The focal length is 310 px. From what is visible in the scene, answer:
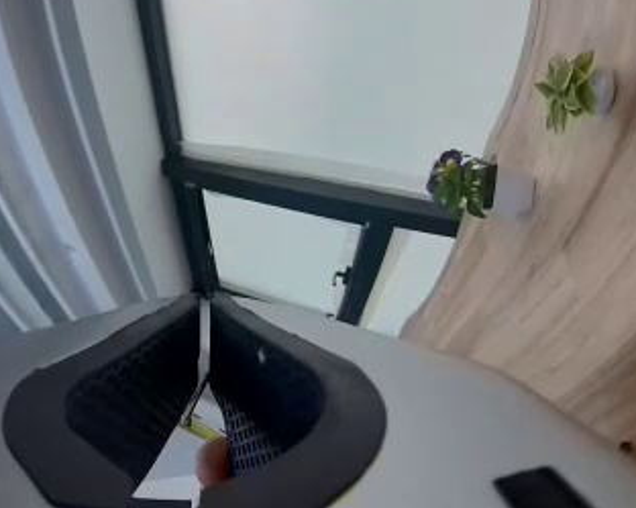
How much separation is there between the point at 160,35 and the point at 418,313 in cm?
123.7

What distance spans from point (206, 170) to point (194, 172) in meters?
0.058

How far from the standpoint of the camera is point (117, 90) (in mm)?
732

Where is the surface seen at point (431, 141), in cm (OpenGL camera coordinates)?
(37.6, 33.2, -97.7)

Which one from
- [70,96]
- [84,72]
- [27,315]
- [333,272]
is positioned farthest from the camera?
[333,272]

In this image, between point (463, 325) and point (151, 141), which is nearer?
point (463, 325)

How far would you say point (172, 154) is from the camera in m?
1.128

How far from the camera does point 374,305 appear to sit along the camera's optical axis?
155.7cm

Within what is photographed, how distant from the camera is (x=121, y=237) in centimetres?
120.0

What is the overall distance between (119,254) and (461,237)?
4.474 feet

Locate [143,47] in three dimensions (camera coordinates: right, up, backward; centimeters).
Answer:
(-57.6, 70.3, -78.0)

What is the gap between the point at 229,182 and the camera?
1.125m

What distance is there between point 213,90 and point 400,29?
65.9 cm

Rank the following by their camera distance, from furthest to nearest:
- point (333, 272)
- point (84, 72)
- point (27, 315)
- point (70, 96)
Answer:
point (333, 272)
point (27, 315)
point (70, 96)
point (84, 72)

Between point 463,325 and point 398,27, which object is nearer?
point 463,325

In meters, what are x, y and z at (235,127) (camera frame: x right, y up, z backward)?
(-0.289, 0.461, -1.049)

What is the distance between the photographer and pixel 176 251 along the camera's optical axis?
149.6cm

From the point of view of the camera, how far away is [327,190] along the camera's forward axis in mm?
1089

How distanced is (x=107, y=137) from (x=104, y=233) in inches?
22.62

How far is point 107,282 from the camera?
1334 mm

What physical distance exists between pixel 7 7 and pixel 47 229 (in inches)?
31.08

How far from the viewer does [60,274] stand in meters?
0.967

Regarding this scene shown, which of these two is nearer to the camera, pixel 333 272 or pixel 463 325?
pixel 463 325
